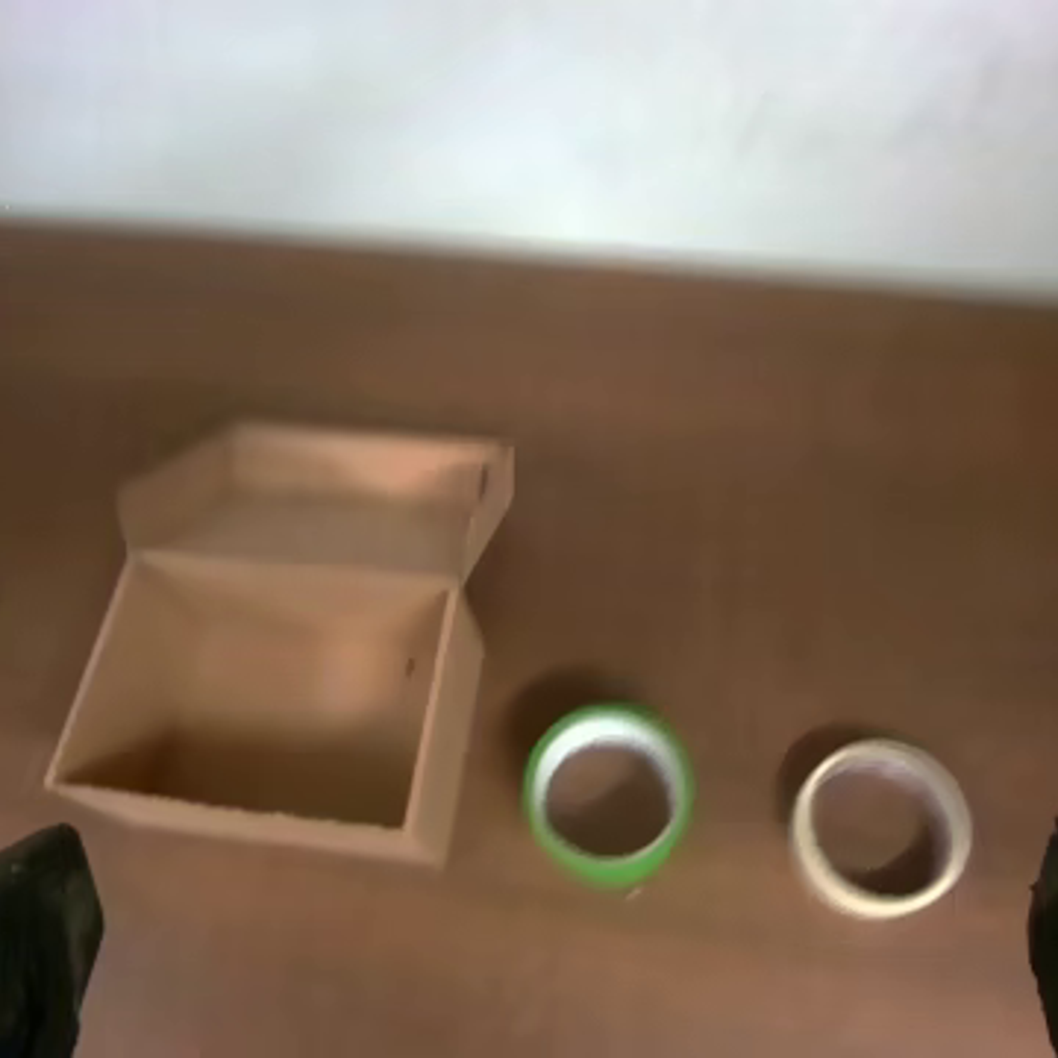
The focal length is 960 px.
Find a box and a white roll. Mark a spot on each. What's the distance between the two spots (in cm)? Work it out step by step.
Box: at (277, 689), depth ≈ 60.0 cm
White roll: at (886, 759), depth ≈ 54.7 cm
Difference across the image ≈ 36.6 cm
Depth difference = 60.0 − 54.7 = 5.3 cm
Straight-line distance = √(difference across the image² + depth difference²) = √(36.6² + 5.3²) = 37.0 cm
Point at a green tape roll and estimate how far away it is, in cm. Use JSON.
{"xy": [612, 724], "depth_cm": 54.3}
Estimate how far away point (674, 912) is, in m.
0.53
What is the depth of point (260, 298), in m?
0.75
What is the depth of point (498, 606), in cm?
62.0
